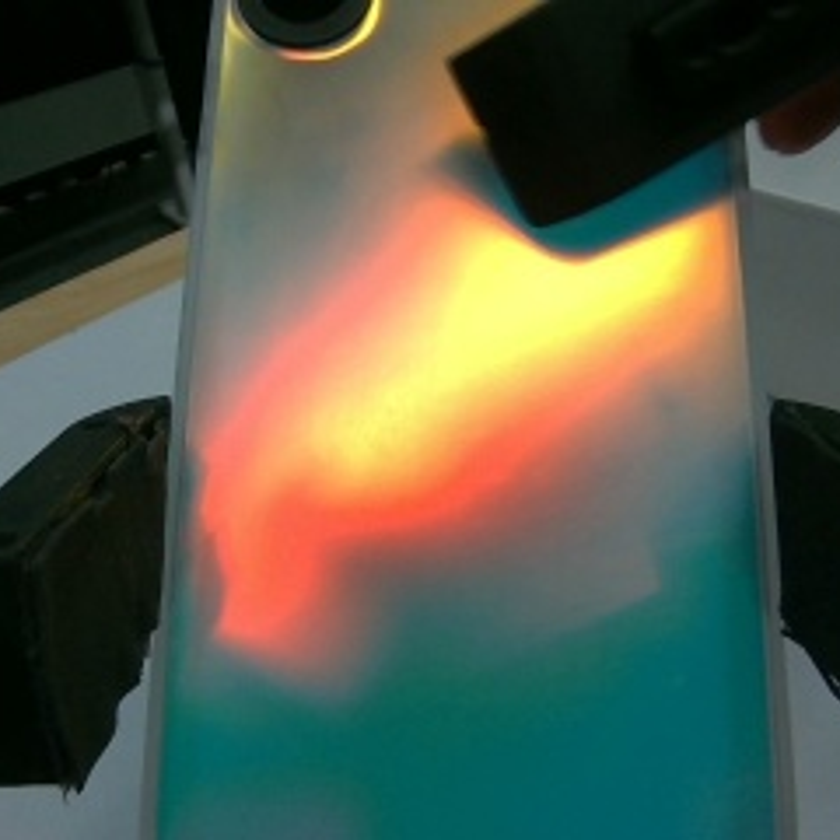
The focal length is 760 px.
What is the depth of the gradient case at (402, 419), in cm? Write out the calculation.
Real size ≈ 6.4 cm
Opposite edges: (180, 419), (750, 419)
Size in the image = 750 − 180 = 570 px
Distance from the camera = focal length × real size ÷ size in the image = 760 × 6.4 ÷ 570 = 8.5 cm
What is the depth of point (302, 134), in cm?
9.2
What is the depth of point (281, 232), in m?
0.09
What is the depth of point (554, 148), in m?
0.09
